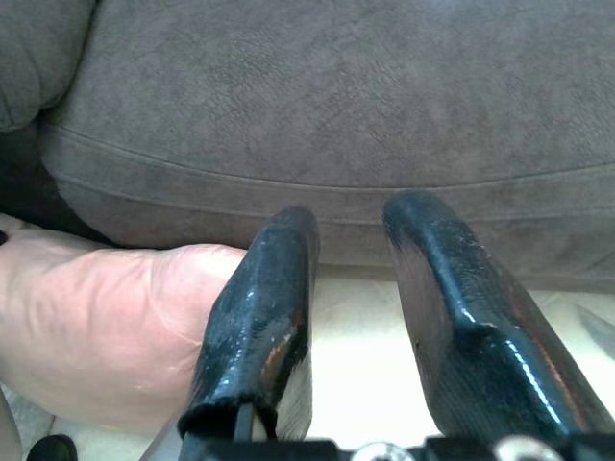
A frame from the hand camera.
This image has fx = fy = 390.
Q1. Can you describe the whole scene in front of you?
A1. My two glossy black gripper fingers reach forward over a pale floor toward a grey upholstered sofa. A shiny pink pillow lies at the left, in front of the sofa. The space between my fingers is empty, with only the floor and sofa visible through it.

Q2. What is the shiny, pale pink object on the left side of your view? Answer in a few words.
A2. A pink satin-like pillow

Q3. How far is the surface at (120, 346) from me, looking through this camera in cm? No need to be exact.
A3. 36

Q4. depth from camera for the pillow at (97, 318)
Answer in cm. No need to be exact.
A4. 36

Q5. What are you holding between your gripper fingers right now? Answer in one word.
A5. Nothing

